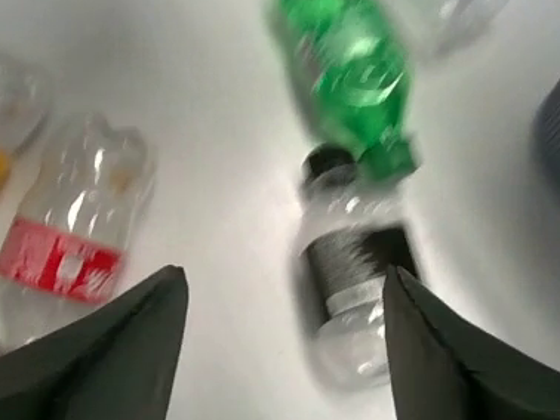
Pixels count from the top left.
- How much is the width of the red label, in cm?
- 3.1 cm
- If you measured the red label with a tape, what would you get along its longest side, in cm?
- 5.9 cm
- What is the distance between the camera and the green bottle, in cm?
- 32.8 cm
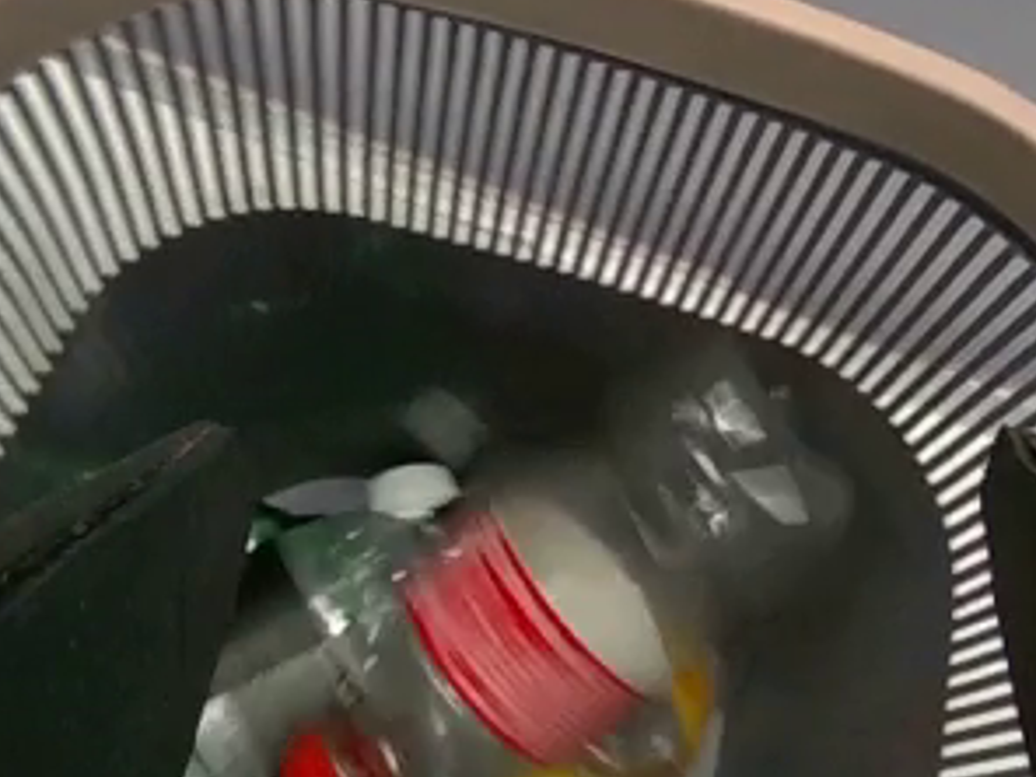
- What is the distance between the camera and the red label, in cm?
- 35.1 cm
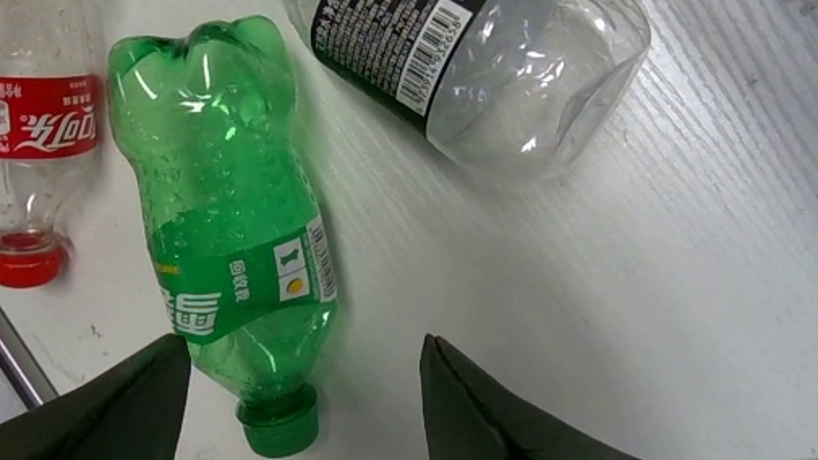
- What is the distance between the camera and the red-labelled bottle at (15, 91), in cm?
- 23.1 cm
